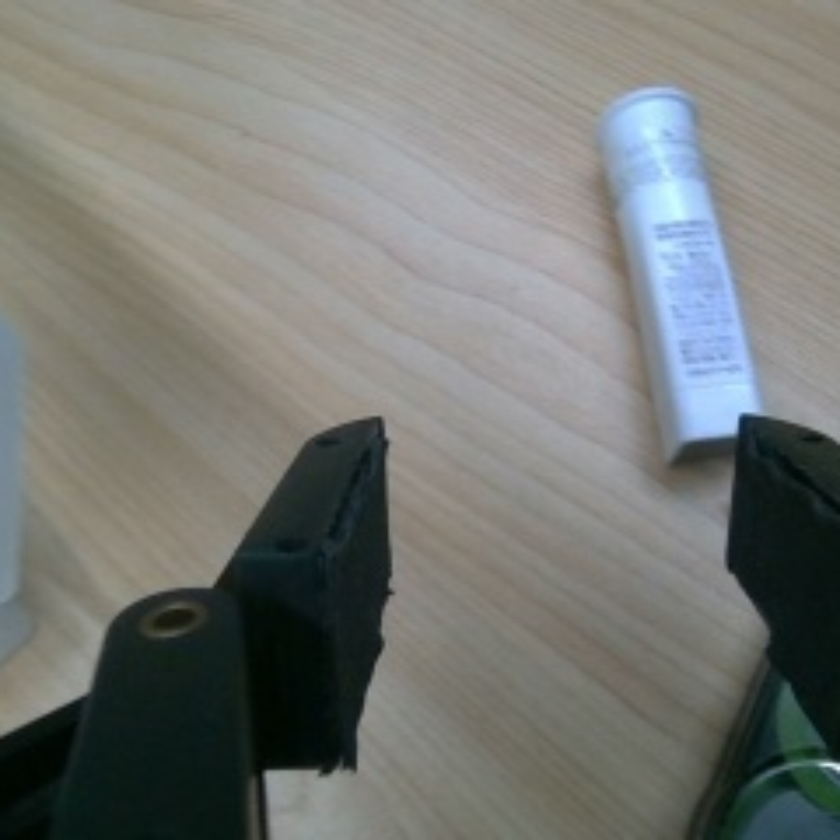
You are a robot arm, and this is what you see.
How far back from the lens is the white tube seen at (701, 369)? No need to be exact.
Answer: 16 cm.
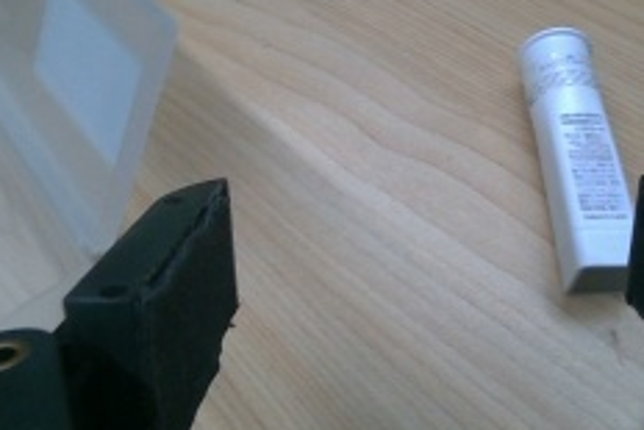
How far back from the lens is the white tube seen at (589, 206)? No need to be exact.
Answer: 17 cm.
